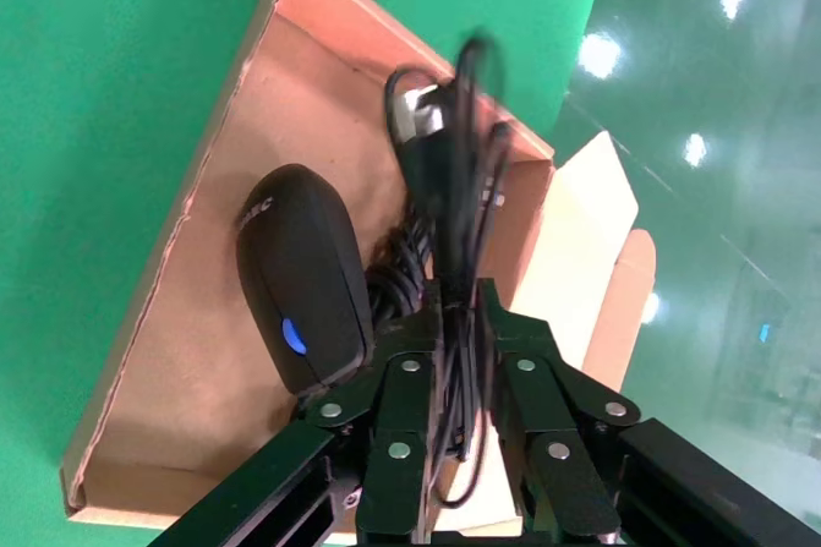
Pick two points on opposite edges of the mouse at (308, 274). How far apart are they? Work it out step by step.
True size ≈ 5.8 cm
Edge pixels: (246, 298), (360, 255)
Size in the image = √((360 - 246)² + (298 - 255)²) = 122 px
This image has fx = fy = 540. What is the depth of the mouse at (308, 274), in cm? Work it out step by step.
Depth = focal length × true size / size in the image = 540 × 5.8 / 122 = 25.7 cm
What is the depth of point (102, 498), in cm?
21.6
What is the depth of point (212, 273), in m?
0.263
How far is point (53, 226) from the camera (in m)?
0.226
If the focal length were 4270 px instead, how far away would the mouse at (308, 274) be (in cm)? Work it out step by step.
Depth = focal length × true size / size in the image = 4270 × 5.8 / 122 = 203.0 cm
